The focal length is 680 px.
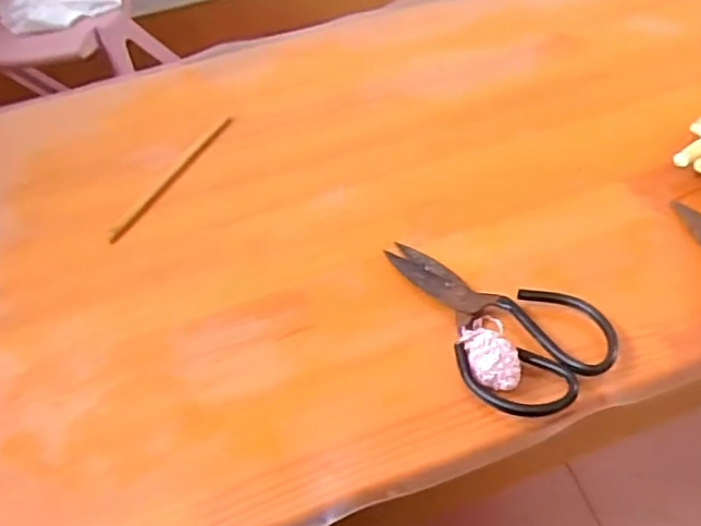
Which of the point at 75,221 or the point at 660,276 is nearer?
the point at 660,276

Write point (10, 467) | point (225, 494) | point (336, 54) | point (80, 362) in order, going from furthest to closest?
point (336, 54)
point (80, 362)
point (10, 467)
point (225, 494)

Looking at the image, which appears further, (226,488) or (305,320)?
(305,320)

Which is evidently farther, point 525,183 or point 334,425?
point 525,183

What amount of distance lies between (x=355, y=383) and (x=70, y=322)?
0.800 ft

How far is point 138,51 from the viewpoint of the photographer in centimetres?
130.6

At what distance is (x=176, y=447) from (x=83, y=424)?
0.084 m

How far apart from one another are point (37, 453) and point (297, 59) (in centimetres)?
45.9

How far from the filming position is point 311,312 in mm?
520

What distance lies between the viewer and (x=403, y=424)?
1.464ft

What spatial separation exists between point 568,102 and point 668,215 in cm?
17.9

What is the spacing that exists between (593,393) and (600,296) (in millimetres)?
90

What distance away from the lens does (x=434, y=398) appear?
45.1cm

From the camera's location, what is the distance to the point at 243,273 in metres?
0.551

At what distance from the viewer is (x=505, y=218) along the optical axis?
0.566 m

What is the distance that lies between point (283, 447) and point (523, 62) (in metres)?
0.470

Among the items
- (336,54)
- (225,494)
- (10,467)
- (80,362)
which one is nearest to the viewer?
(225,494)

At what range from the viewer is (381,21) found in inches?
31.03

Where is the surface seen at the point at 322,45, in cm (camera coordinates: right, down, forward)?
(-2.6, -23.1, 76.2)

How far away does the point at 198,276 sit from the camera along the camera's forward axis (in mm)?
565

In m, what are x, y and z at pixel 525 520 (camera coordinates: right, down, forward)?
(0.215, 0.317, 0.796)

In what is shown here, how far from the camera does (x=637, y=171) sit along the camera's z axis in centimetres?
56.9

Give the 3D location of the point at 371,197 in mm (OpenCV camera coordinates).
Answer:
(21, -57, 608)
